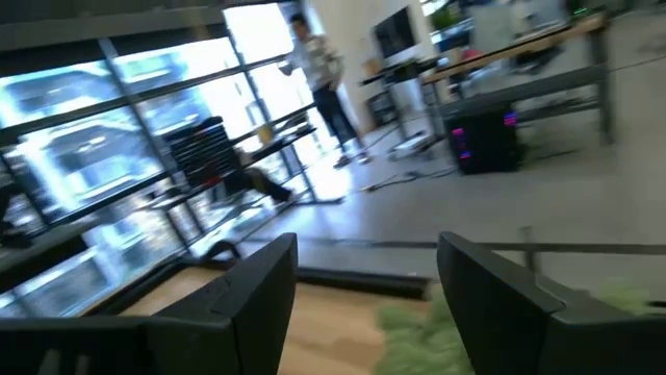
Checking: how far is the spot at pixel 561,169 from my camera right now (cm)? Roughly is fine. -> Relative to the camera, the spot at pixel 561,169 sits at a depth of 220 cm.
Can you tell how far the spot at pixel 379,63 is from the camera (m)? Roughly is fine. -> The camera sees the spot at pixel 379,63 at a depth of 3.49 m.
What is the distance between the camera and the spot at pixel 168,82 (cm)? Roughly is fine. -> The spot at pixel 168,82 sits 342 cm from the camera.
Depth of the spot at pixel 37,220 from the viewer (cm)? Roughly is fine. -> The estimated depth of the spot at pixel 37,220 from the camera is 263 cm.
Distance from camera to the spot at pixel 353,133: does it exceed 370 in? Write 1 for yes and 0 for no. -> 0
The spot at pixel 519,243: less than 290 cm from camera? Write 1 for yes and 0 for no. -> 1
